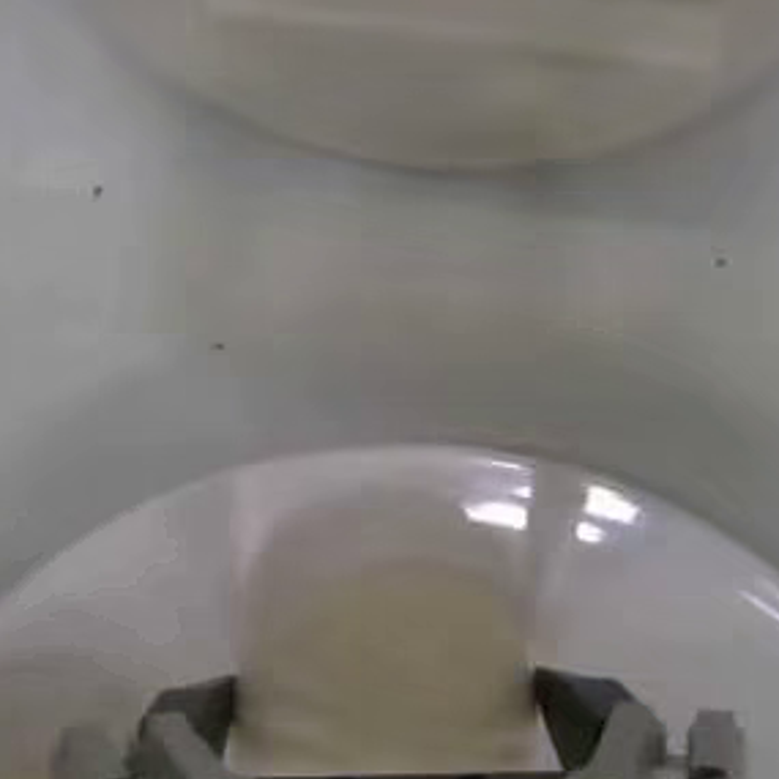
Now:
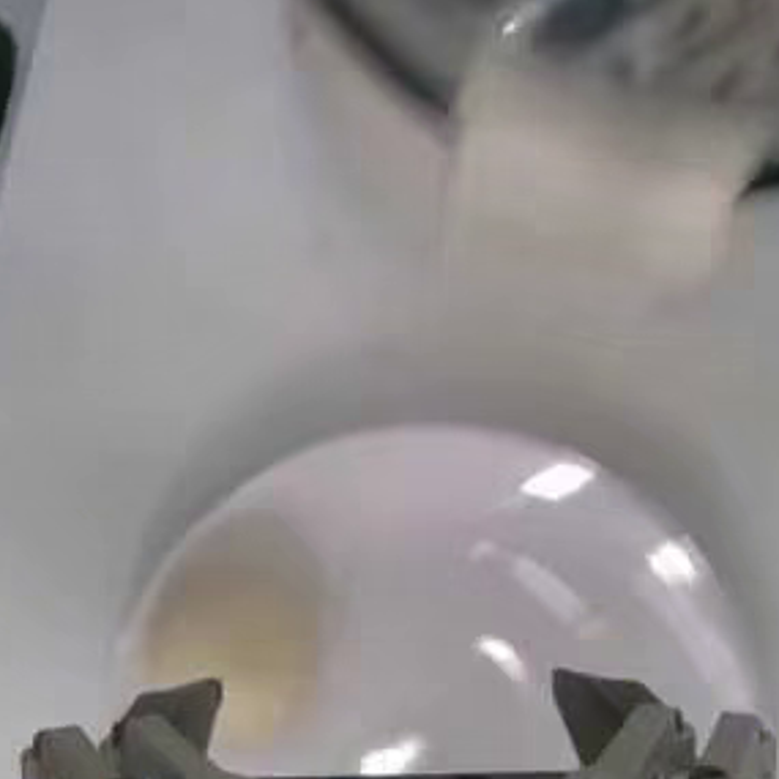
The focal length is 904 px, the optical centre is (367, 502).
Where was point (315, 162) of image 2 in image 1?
[76, 63]
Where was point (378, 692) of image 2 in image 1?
out of view
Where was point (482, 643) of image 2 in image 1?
out of view
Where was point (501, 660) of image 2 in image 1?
out of view
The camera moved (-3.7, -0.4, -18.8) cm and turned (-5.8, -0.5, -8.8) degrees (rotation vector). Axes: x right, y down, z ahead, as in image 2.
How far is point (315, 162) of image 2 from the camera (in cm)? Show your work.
In image 1: (76, 63)
Lens distortion: small
Corrected for the turn = (76, 63) rotated by (5.8, 0.5, 8.8) degrees = (149, -97)
Shift in y = -97 - 162 = -259 px
Pixels from centre = -97 - 502 = -599 px
Depth = (focal length * move down - pixels from centre * move ahead) / shift = (904 * (-0.4) - (-599) * (-18.8)) / (-259) = (-361.6 - 11261.2) / (-259) = -11622.8 / (-259) = 44.9 cm
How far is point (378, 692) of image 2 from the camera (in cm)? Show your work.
In image 1: out of view, so can't triangulate
Depth by eye ~ 44.2 cm
